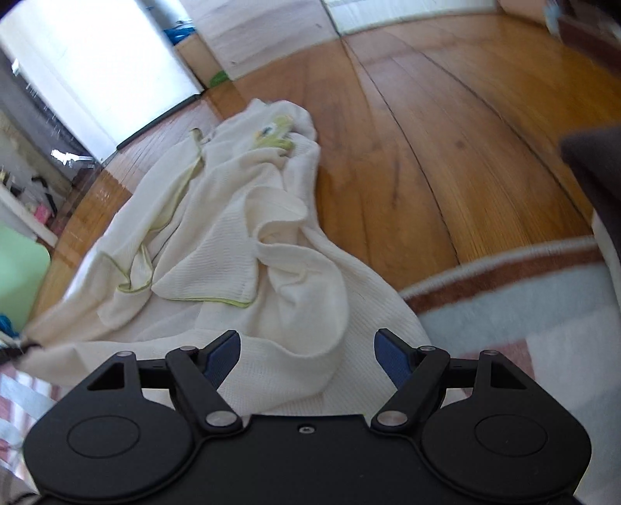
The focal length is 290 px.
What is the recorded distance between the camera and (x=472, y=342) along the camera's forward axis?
164 mm

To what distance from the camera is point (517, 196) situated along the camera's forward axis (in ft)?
0.66

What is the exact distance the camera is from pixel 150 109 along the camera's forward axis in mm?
1096

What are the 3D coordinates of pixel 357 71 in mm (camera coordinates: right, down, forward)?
(110, -409, 493)

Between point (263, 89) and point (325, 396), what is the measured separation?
2.504 ft

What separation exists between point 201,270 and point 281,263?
9.0 cm

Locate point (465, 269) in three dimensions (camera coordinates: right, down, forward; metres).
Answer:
(0.121, 0.000, 0.193)

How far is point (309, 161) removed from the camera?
31.2cm

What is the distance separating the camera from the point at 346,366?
0.606 feet

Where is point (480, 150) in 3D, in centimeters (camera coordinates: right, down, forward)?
(18.7, -12.6, 24.8)

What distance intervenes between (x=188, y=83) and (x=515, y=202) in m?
1.27

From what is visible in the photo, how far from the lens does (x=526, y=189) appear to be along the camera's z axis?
200mm

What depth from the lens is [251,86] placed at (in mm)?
747

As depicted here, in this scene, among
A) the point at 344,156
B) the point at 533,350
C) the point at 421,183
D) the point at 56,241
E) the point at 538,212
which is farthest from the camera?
the point at 56,241

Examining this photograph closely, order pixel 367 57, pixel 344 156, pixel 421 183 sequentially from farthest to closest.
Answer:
pixel 367 57, pixel 344 156, pixel 421 183

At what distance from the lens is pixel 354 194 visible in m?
0.29

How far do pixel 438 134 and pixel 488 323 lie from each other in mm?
230

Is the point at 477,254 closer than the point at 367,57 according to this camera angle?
Yes

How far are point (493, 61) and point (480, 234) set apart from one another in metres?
0.43

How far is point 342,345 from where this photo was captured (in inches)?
7.36

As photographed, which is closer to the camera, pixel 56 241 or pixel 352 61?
pixel 352 61

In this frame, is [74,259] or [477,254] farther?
[74,259]

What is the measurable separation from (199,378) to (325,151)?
1.116 ft
